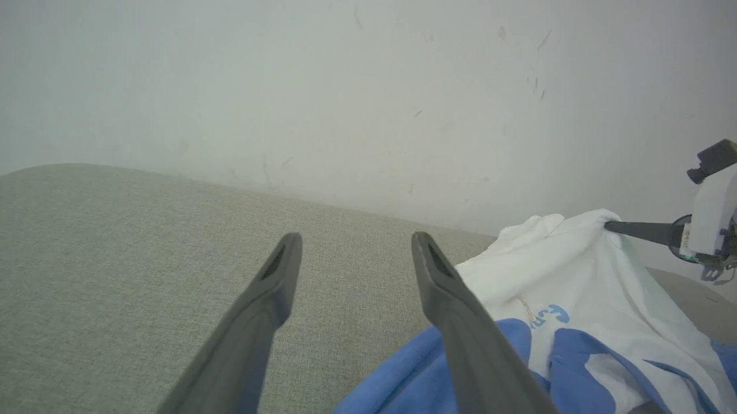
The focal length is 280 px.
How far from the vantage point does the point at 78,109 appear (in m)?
0.462

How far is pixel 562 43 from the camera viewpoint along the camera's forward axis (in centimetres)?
39.6

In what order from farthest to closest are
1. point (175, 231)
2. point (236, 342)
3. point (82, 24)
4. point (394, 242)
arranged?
point (82, 24), point (394, 242), point (175, 231), point (236, 342)

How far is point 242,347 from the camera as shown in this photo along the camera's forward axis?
0.203 ft

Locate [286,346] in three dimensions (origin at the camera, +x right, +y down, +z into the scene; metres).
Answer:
(-0.051, 0.095, 0.182)

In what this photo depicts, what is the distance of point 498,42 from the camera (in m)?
0.399

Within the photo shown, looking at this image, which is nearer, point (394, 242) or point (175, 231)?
point (175, 231)

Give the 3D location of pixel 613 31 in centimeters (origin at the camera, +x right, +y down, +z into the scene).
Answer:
(35.8, -24.4, 38.5)

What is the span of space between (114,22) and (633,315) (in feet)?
2.455

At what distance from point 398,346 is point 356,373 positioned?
37 millimetres

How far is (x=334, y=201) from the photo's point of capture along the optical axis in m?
0.538

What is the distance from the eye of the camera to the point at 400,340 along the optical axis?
202 mm

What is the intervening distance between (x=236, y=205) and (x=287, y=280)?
28.2cm

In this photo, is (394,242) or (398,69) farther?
(398,69)

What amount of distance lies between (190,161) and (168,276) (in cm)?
36.0

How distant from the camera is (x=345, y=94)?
0.442m

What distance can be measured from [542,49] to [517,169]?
0.192m

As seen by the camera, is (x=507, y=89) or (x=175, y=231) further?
(x=507, y=89)

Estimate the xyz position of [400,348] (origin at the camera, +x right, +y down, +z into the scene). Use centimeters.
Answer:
(2.3, 9.8, 18.6)

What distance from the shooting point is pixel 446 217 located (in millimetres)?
549

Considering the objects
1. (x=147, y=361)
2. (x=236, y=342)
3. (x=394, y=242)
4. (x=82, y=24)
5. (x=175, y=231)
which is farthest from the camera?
(x=82, y=24)

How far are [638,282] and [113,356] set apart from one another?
450 mm

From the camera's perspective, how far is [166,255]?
0.766 feet
